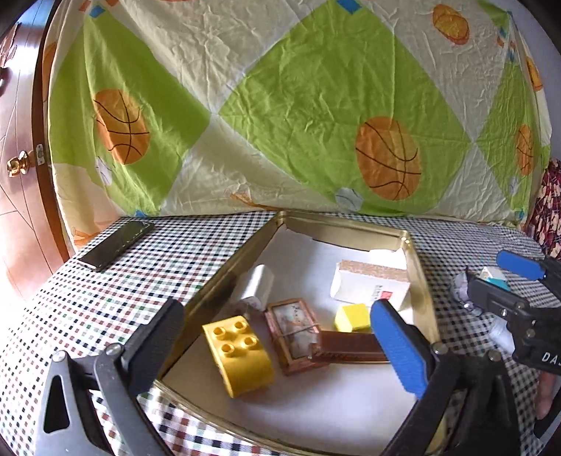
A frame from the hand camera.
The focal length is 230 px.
Q: Depth of the surface at (274, 290) from the viewer?
A: approx. 23.6 cm
Q: What's the depth of the yellow toy brick at (239, 353) in this frame?
A: approx. 12.6 cm
Q: What's the camera's distance to the basketball-print sheet at (320, 95)?
A: approx. 32.2 cm
Q: Estimate the distance from the camera to the small yellow block at (353, 316).
A: approx. 17.2 cm
Q: In this picture, how far from the camera is the brown bar at (346, 348)?
A: approx. 13.2 cm
Q: The black phone at (117, 245) or the white roll at (257, 283): which one is nearer the camera?
A: the white roll
Q: How far are the gold metal tin at (238, 266) and the black phone at (117, 245) from each other?
A: approx. 24.6 cm
Q: Find the depth of the gold metal tin at (238, 266).
A: approx. 24.0 cm
